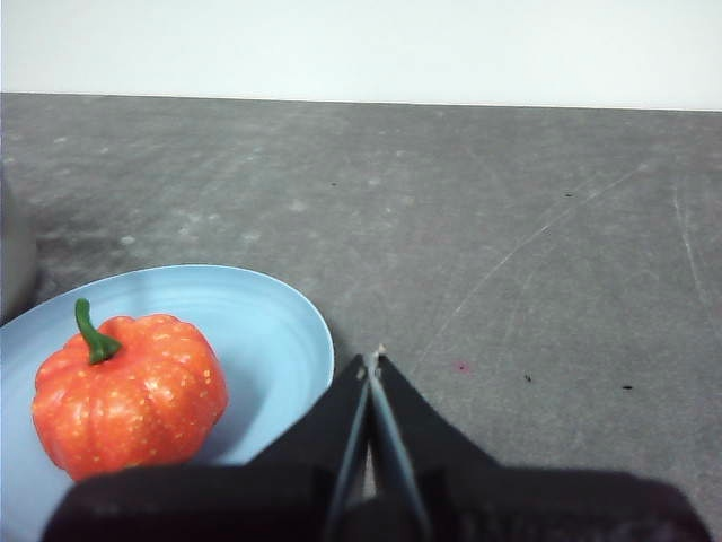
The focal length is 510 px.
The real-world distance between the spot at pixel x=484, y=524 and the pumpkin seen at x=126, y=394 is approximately 19.1 centimeters.
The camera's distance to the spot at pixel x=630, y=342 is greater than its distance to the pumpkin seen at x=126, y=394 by 10.1 centimeters.
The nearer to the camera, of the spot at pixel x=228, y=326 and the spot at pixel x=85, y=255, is the spot at pixel x=228, y=326.
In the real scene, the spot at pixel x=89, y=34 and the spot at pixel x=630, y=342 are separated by 83.0 centimeters, point to point.
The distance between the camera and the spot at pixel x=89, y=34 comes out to 75.9 centimeters.
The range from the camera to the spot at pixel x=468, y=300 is 34.8 centimeters.
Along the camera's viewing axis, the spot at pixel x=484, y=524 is 5.3 centimeters out.
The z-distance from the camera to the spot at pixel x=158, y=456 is 21.2 centimeters.
